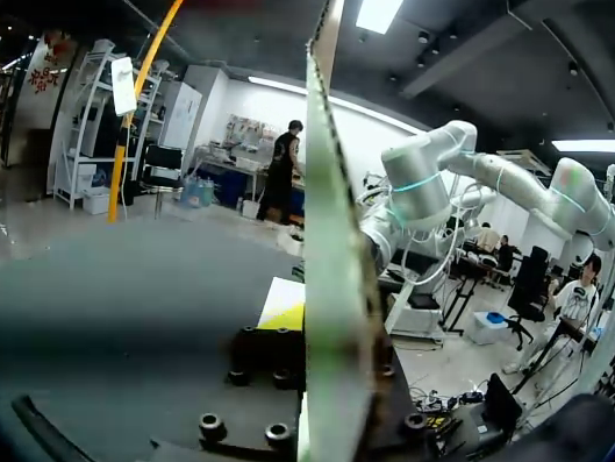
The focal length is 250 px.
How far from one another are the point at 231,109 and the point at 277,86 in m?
1.042

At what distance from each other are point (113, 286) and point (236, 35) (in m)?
4.592

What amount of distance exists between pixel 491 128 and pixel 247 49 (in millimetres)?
5397

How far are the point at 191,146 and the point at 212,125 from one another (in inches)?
27.92

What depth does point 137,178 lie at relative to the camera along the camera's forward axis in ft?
9.933

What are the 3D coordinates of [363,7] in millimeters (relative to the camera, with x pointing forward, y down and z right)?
(1315, -1776, 440)

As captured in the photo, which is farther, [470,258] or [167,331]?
[470,258]

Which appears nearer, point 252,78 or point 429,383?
point 429,383

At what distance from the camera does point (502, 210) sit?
4.510 metres

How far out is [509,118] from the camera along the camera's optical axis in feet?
10.198

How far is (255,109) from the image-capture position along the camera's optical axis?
4.443m

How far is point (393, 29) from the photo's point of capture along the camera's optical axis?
2291 mm

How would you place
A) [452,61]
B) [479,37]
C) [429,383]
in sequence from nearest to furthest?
1. [429,383]
2. [479,37]
3. [452,61]

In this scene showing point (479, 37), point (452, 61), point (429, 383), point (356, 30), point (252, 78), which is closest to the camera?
point (429, 383)

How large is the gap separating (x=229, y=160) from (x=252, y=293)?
13.857ft

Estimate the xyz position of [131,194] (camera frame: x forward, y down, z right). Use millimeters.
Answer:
(2780, -464, -2463)

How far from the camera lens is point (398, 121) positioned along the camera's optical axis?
171.09 inches

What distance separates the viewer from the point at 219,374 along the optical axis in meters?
0.241

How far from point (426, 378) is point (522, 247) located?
556.5 centimetres

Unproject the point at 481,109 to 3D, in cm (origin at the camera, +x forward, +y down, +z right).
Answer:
(340.4, -226.7, 334.8)

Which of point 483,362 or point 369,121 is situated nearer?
point 483,362

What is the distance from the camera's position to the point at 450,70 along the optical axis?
2.318 meters

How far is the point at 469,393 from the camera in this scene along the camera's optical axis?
1.062 metres
